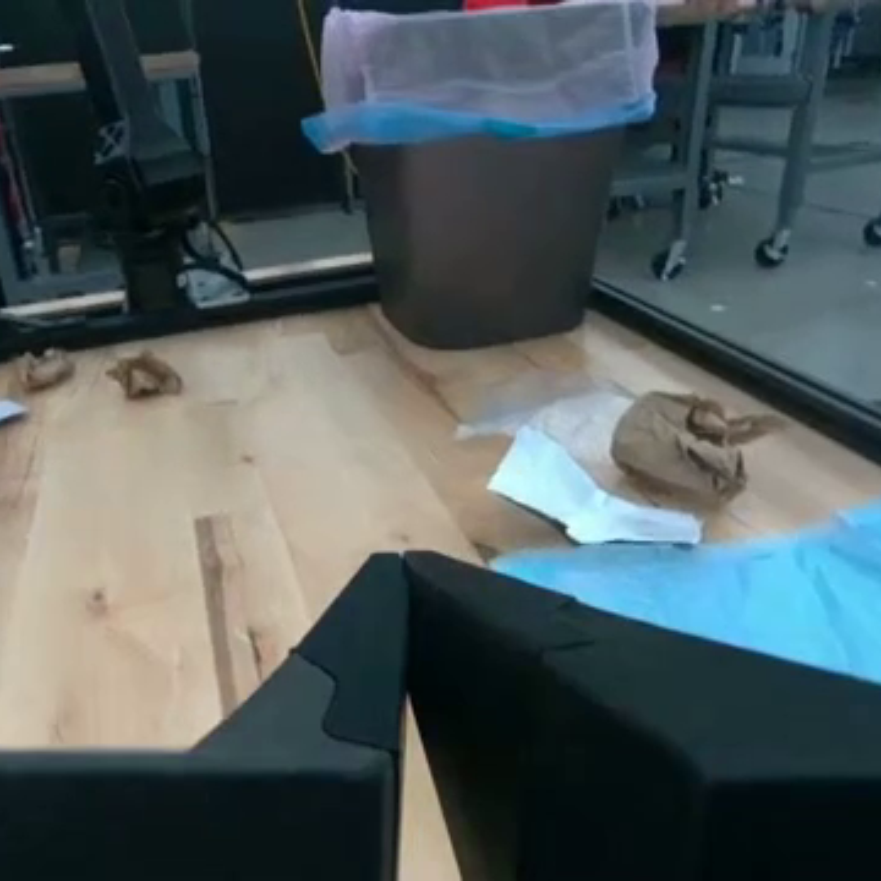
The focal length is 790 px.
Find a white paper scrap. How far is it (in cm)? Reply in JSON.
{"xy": [542, 478], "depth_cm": 41.7}
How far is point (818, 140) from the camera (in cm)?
345.5
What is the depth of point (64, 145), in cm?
344.0
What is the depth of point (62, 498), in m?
0.478
